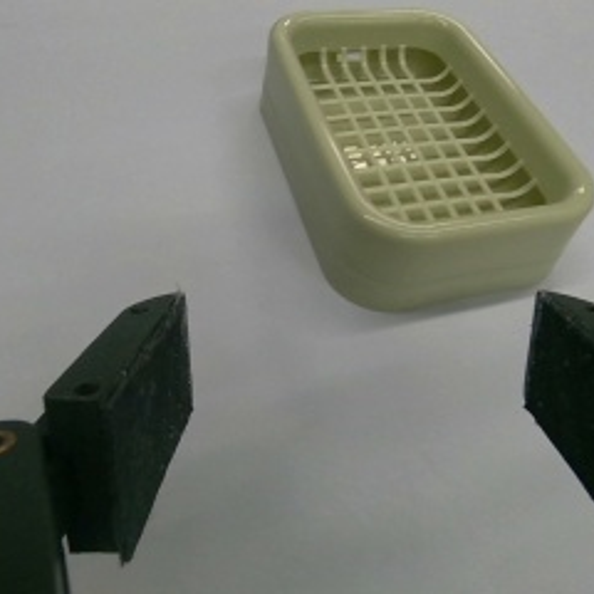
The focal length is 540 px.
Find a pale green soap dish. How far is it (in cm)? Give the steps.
Position in the image: (441, 181)
Opposite edges: (295, 193), (531, 104)
Size in the image = √((531 - 295)² + (193 - 104)²) = 252 px
Real size ≈ 9.2 cm
Distance from the camera = focal length · real size / size in the image = 540 · 9.2 / 252 = 19.7 cm
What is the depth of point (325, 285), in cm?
17.6
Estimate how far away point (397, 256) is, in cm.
15.4
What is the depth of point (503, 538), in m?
0.136
